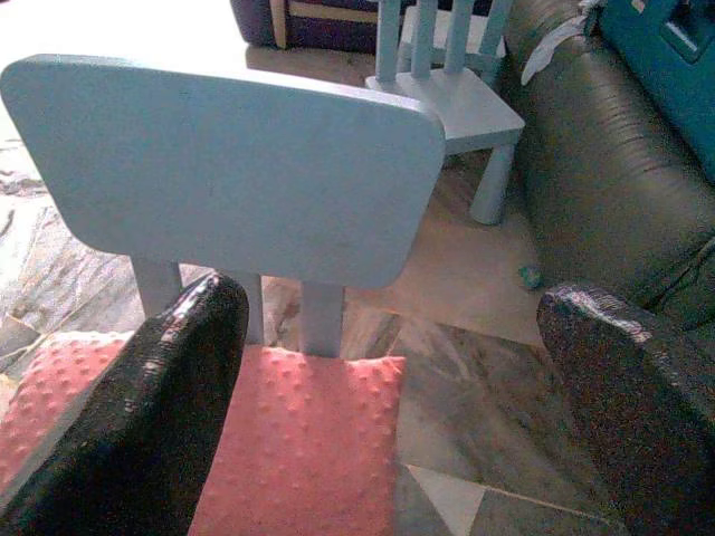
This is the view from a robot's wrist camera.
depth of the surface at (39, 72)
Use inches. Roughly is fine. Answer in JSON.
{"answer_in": 14}

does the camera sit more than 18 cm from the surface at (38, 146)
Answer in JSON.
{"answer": true}

